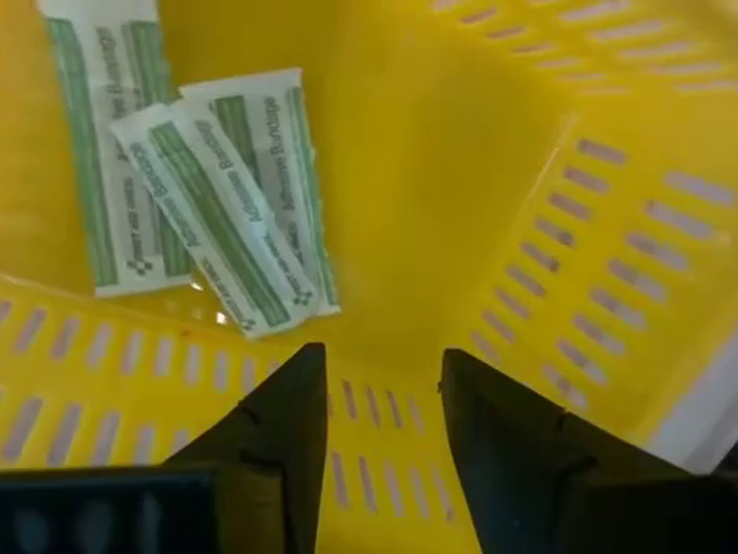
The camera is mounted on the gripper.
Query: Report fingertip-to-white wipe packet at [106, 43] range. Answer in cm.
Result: 8.5 centimetres
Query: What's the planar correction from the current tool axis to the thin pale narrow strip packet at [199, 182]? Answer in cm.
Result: 4.1 centimetres left / 3.9 centimetres up
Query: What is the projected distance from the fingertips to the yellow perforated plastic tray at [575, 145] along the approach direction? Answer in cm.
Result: 2.8 centimetres
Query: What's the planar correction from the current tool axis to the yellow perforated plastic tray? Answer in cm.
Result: 4.5 centimetres right / 4.5 centimetres up
